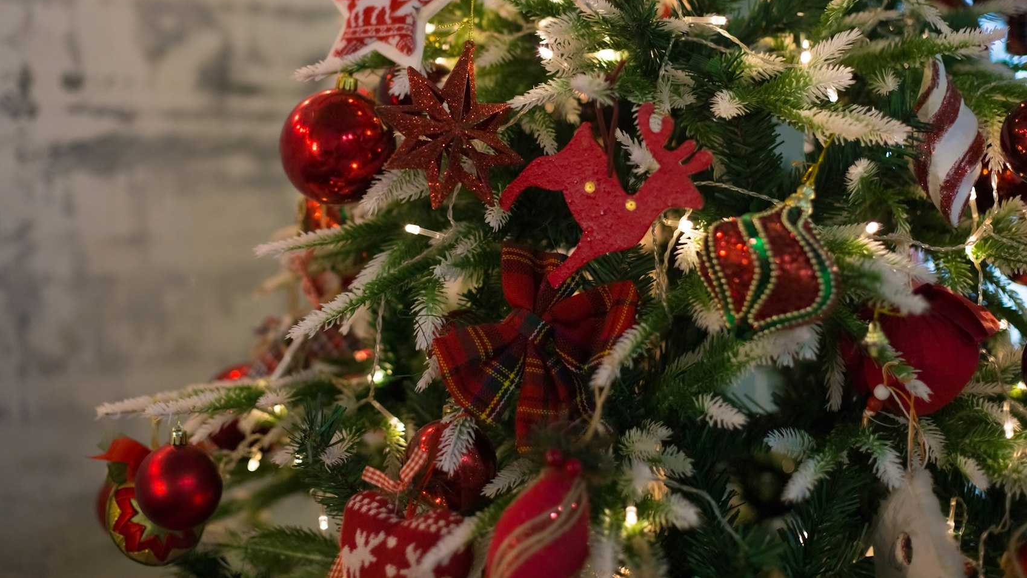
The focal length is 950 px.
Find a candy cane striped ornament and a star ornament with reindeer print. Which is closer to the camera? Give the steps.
Candy cane striped ornament: pixel (946, 144), depth ≈ 56.8 cm
Star ornament with reindeer print: pixel (388, 8), depth ≈ 65.4 cm
Compare the depths: 56.8 < 65.4
Closer: candy cane striped ornament
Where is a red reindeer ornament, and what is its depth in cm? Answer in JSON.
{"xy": [606, 191], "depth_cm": 52.8}
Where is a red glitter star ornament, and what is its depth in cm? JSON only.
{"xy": [450, 133], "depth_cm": 57.4}
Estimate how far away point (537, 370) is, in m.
0.539
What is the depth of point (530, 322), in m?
0.546
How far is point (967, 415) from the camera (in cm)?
58.3
